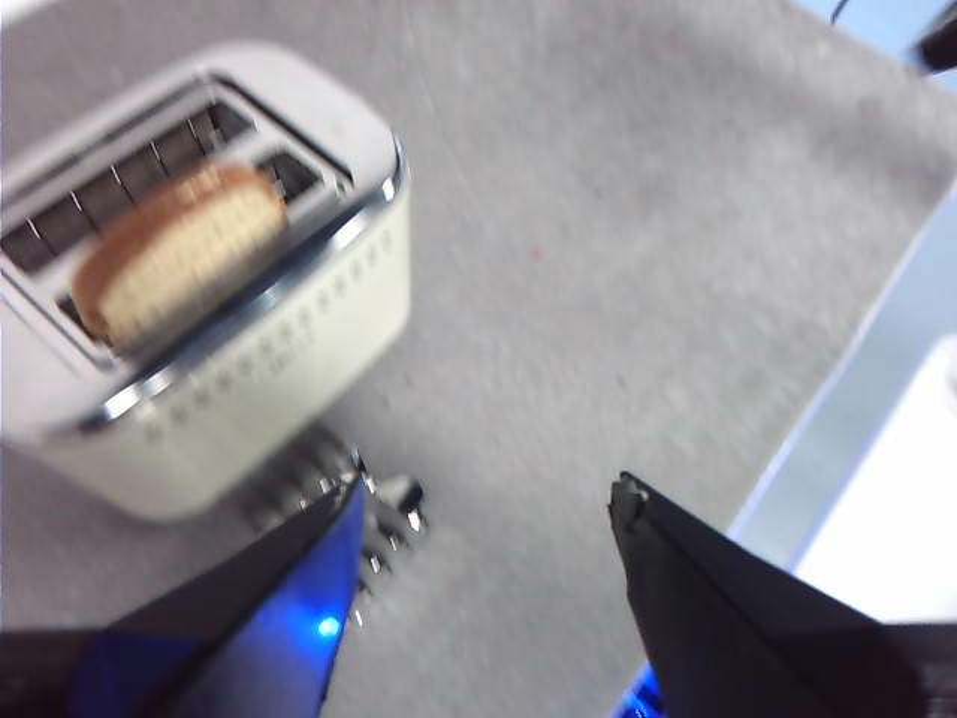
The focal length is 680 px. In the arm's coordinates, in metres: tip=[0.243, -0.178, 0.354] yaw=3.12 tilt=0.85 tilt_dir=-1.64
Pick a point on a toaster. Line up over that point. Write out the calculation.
Toaster: at (211, 299)
Where the gripper would land: (461, 655)
Error right in the picture ≈ -0.127 m
Error up in the picture ≈ 0.144 m
Picture right, in the arm's axes = (cos(yaw), sin(yaw)) = (cos(3.12), sin(3.12)) = (-1.000, 0.022)
Picture up, in the arm's axes = (-sin(yaw), cos(yaw)) = (-0.022, -1.000)
Move = error right × picture right + error up × picture up = -0.127 × (-1.000, 0.022) + 0.144 × (-0.022, -1.000) = (0.124, -0.147) m
New position = tip + move = (0.243, -0.178) + (0.124, -0.147) = (0.367, -0.325) m
Distance to move = √(0.124² + (-0.147)²) = 0.192 m
Lined up to begin with (within 0.02 m)? 0.192 ≥ 0.02, so no
